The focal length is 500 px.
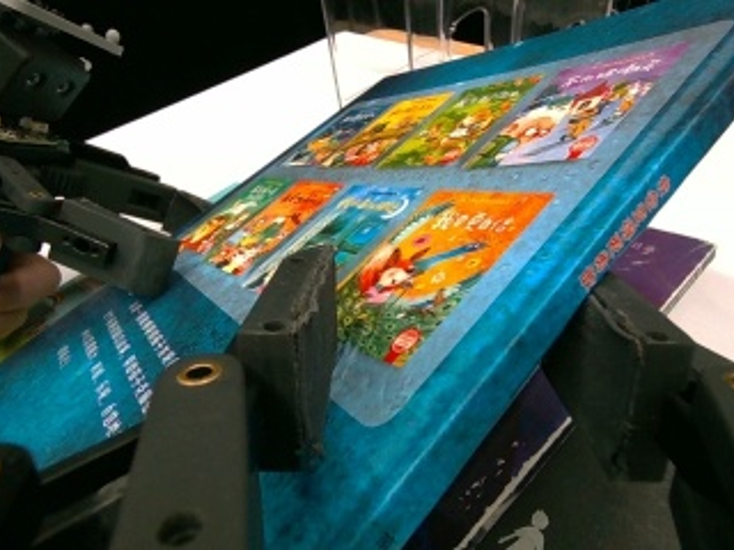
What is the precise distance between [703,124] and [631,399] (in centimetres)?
5.5

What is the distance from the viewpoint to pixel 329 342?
88mm

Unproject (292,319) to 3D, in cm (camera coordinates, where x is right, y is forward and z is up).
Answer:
(-1.1, 7.3, -0.6)

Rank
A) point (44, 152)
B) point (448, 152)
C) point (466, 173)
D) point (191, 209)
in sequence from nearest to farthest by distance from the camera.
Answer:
point (466, 173), point (448, 152), point (44, 152), point (191, 209)

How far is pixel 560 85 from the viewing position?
5.74 inches

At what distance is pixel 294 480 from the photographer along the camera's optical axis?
0.251ft

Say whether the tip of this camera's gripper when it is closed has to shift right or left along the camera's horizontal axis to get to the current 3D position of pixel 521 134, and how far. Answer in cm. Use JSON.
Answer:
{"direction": "right", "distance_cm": 2.4}

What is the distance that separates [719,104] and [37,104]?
0.843 feet

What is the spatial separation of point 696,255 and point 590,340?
14.9cm

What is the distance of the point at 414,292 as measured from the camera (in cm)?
9.5

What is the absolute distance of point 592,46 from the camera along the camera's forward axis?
15.9cm

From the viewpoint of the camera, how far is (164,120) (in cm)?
48.5

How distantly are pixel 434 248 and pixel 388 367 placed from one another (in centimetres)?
3.1

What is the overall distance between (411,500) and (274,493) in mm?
23

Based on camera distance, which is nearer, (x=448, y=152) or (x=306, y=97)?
(x=448, y=152)

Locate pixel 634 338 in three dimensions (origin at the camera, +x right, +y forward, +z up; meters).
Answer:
(0.037, 0.066, -0.009)

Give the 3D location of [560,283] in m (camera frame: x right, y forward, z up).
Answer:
(0.030, 0.076, -0.001)

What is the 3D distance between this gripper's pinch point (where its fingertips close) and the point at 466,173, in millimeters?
40

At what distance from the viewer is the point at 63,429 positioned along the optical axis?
0.480ft

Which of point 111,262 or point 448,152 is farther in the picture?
point 111,262

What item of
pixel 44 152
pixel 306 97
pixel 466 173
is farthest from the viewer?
pixel 306 97

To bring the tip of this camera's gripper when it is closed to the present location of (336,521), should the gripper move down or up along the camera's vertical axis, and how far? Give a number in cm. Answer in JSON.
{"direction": "down", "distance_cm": 2.7}

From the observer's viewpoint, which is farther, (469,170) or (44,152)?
(44,152)

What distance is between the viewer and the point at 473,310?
3.24 inches

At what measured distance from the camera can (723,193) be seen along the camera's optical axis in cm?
29.4

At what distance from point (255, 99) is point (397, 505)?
0.488 metres

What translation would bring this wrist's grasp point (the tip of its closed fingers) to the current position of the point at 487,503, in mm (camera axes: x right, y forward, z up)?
(17, 25, -57)
